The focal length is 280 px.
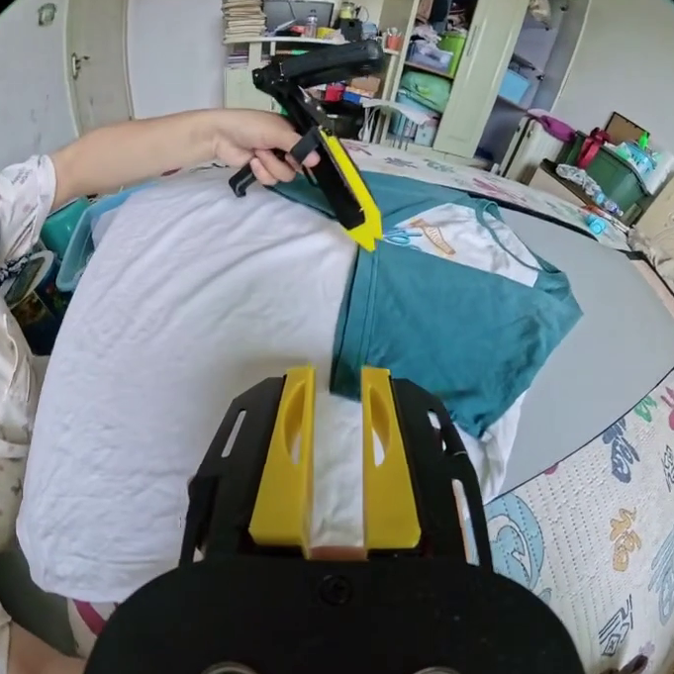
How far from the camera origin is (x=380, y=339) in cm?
27.1

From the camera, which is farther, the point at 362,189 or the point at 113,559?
the point at 362,189

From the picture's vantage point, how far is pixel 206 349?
0.811 feet

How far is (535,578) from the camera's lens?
0.502 ft

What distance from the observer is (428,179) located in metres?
0.656

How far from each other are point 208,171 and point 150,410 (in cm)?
52.6

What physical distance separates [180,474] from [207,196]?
1.430ft

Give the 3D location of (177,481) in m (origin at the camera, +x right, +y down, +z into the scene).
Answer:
(-0.123, 0.106, 0.175)

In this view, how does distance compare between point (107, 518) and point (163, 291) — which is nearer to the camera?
point (107, 518)

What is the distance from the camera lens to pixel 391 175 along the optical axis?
1.848ft

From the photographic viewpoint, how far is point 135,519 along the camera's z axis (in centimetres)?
15.4

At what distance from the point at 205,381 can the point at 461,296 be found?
0.301 metres

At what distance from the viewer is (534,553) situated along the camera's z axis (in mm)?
168

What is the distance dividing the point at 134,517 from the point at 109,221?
0.465m

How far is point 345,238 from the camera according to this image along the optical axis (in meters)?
0.380

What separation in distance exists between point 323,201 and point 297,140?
124 mm

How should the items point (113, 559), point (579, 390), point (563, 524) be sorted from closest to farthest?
point (113, 559) → point (563, 524) → point (579, 390)

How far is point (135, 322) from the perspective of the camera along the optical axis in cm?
25.7

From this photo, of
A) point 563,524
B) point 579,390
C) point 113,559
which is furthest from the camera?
point 579,390

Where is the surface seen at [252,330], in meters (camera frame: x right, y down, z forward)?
(-0.081, -0.008, 0.266)

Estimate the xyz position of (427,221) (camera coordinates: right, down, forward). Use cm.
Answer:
(15.4, -20.4, 46.0)

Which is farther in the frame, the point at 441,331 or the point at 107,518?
the point at 441,331

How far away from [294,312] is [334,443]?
0.139 meters
